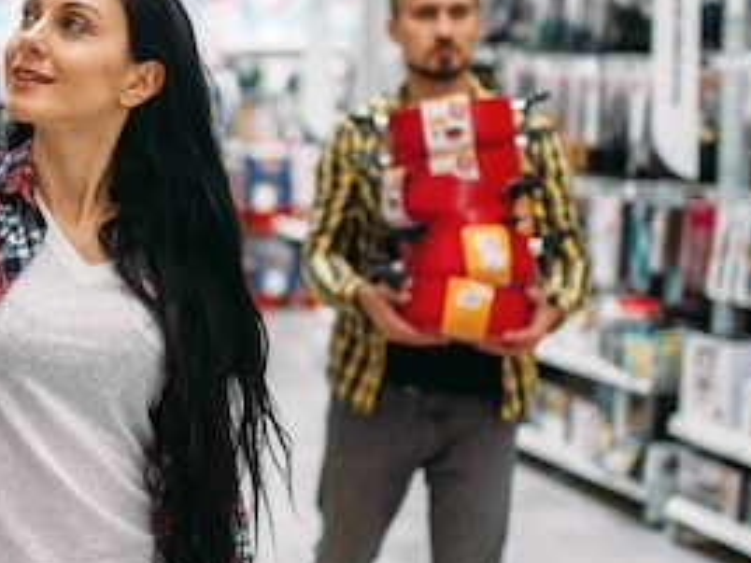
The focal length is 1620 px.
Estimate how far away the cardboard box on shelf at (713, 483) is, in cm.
569.5
